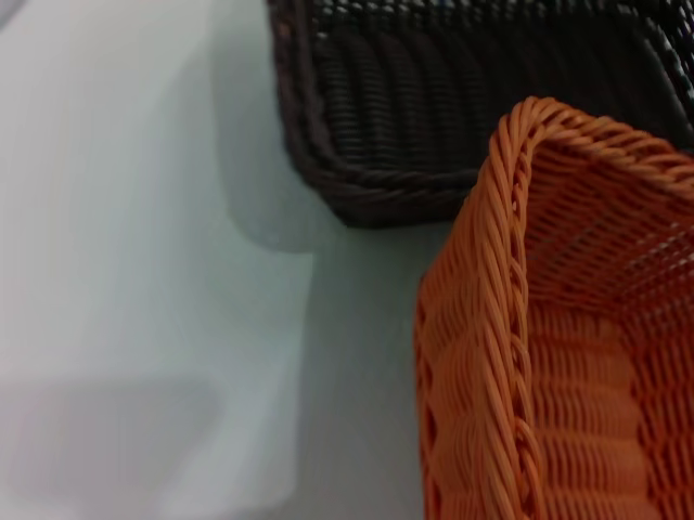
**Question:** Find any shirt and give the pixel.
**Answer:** no shirt in this image

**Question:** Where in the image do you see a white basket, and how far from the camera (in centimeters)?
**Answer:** white basket not visible

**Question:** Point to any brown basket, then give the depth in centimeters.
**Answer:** x=434, y=98, 42.5 cm

